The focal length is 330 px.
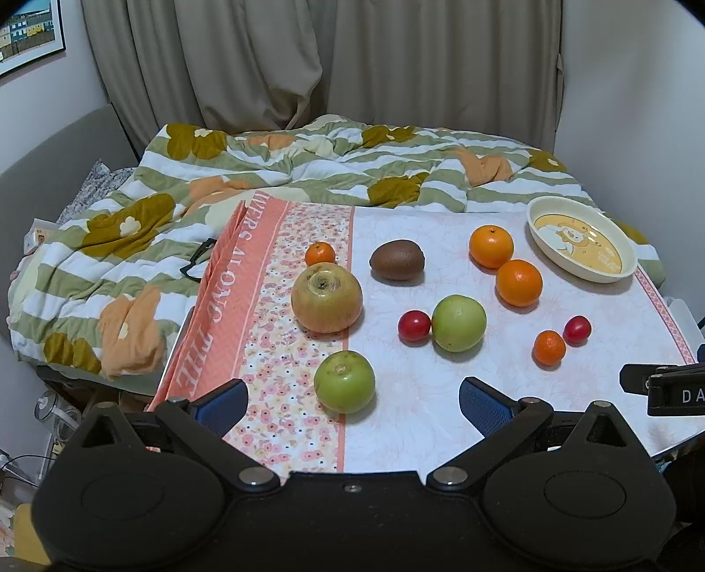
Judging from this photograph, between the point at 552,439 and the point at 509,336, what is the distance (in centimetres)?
26.4

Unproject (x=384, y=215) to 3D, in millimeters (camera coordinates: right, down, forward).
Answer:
(47, -141, 490)

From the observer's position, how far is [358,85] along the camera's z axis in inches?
48.45

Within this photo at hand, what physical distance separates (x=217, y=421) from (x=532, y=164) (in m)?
1.285

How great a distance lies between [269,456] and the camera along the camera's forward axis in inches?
10.10

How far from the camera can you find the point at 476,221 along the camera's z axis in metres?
0.471

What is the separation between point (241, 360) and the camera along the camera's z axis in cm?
32.4

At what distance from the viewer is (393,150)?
108.5cm

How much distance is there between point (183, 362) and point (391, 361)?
20.3cm

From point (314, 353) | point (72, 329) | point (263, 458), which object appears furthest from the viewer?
point (72, 329)

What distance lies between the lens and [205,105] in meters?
1.161

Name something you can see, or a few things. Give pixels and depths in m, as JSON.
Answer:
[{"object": "grey curtains", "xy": [353, 66], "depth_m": 1.152}]

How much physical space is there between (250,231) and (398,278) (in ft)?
0.802

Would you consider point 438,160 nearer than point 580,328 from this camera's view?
No

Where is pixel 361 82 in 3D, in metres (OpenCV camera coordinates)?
(0.036, -1.008, 1.226)

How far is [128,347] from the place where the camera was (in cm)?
59.3

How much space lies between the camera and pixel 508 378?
0.964 feet

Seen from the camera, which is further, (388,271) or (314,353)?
(388,271)
